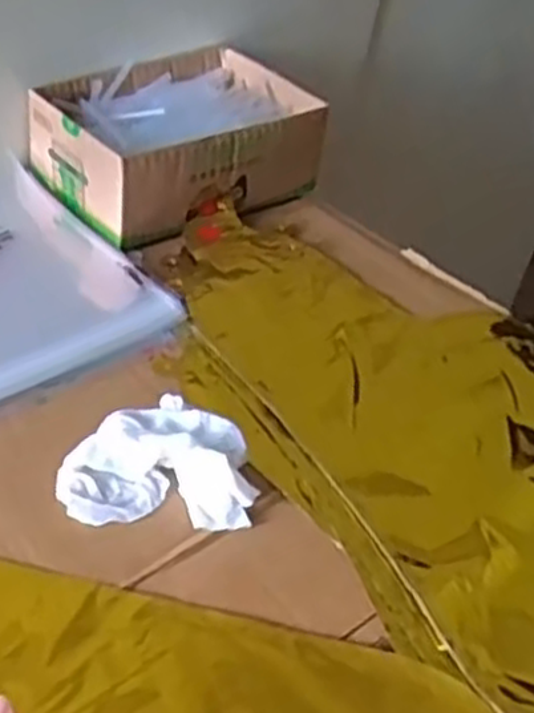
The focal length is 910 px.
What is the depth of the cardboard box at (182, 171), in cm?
68.0
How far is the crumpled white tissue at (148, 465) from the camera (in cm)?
46.3
